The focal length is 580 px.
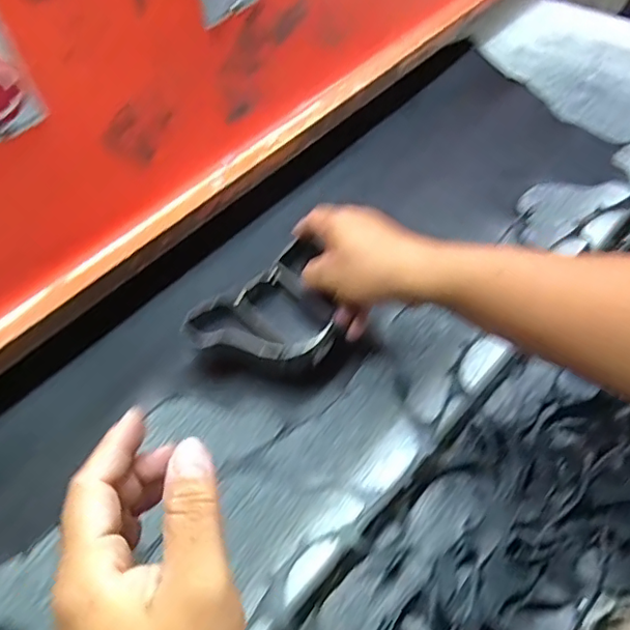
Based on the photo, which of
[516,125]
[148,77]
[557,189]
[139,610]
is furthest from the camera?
[516,125]

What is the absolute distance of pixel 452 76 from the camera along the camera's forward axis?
755 mm

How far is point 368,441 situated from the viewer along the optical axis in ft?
1.476

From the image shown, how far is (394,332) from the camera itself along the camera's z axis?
0.507 m

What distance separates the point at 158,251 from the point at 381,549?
0.311 meters

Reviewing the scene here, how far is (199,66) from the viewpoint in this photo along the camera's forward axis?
1.534ft

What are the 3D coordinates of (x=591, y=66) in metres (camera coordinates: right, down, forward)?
(0.349, -0.313, 0.729)

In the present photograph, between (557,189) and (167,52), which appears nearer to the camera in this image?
(167,52)

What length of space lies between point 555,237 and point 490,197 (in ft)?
0.283

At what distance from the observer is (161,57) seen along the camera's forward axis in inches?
17.36

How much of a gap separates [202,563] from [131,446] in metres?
0.073

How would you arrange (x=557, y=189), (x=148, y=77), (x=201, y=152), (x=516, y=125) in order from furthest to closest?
1. (x=516, y=125)
2. (x=557, y=189)
3. (x=201, y=152)
4. (x=148, y=77)

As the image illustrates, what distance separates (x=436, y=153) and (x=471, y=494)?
1.326 feet

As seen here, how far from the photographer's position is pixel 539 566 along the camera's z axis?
0.393 meters

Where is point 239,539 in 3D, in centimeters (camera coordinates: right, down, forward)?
(-5.3, 15.8, 40.8)

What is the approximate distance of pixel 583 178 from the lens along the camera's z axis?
24.74 inches

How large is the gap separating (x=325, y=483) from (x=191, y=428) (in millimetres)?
117

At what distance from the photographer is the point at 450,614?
377 millimetres

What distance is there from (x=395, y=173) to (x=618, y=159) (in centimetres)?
24.2

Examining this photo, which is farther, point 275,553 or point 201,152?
point 201,152

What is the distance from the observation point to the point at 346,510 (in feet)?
1.362

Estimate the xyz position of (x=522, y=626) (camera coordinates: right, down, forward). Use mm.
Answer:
(133, 200, 370)

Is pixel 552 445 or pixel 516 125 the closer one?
pixel 552 445
